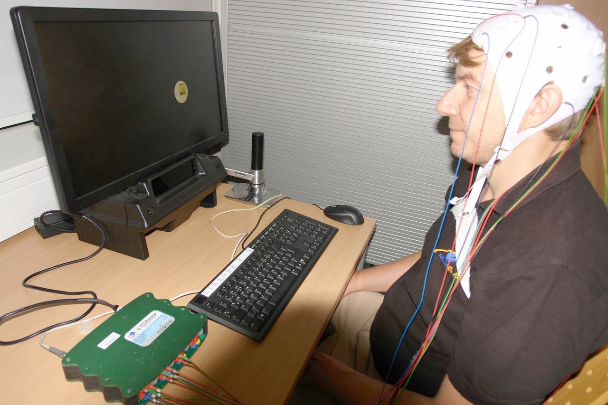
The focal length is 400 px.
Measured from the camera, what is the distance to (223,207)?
1246 mm

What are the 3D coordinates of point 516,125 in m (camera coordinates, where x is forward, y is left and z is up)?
(0.73, -0.39, 0.14)

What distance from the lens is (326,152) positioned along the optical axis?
1.69m

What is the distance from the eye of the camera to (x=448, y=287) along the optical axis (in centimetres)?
85

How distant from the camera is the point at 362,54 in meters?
1.47

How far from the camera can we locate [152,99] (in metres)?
0.94

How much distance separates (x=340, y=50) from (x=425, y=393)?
1169 millimetres

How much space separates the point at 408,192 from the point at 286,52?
75 centimetres

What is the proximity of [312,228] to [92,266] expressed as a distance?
56 cm

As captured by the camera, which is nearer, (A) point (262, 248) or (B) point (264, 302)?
(B) point (264, 302)

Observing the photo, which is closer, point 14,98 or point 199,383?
point 199,383

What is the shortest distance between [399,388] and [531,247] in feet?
1.47

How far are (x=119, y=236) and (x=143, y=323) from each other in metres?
0.30

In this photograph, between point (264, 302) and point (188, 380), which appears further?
point (264, 302)

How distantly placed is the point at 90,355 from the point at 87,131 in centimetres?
42

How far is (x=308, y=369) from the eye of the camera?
3.19ft

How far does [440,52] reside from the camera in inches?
54.6

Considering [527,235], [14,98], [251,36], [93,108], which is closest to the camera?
[527,235]

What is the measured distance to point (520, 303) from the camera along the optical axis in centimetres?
62

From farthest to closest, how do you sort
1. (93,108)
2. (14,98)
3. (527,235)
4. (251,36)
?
(251,36) > (14,98) > (93,108) > (527,235)

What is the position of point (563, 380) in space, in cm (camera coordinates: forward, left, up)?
(63, -41, -28)

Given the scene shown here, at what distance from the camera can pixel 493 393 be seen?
0.64 metres

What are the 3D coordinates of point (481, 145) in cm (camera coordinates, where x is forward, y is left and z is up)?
(83, -37, 12)
